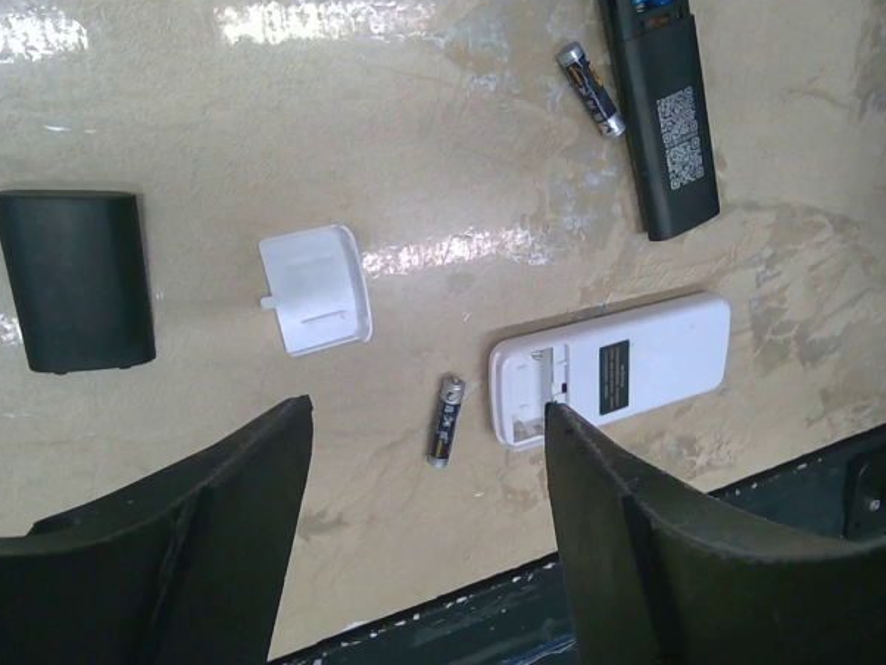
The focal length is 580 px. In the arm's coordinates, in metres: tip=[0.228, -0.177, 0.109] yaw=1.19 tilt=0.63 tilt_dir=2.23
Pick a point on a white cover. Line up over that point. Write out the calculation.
White cover: at (318, 290)
Where the gripper would land: (354, 310)
Offset right in the image ~ -0.014 m
Offset up in the image ~ 0.010 m
Image right, in the arm's axes = (cos(yaw), sin(yaw)) = (cos(1.19), sin(1.19)) = (0.372, 0.928)
Image up, in the arm's axes = (-sin(yaw), cos(yaw)) = (-0.928, 0.372)
Move = offset right * image right + offset up * image up = -0.014 * (0.372, 0.928) + 0.010 * (-0.928, 0.372) = (-0.014, -0.009) m
Goal = tip + move = (0.228, -0.177) + (-0.014, -0.009) = (0.214, -0.186) m
Length of the move = sqrt((-0.014)**2 + (-0.009)**2) = 0.017 m
Lined up before moving (within 0.02 m)? 0.017 < 0.02, so yes
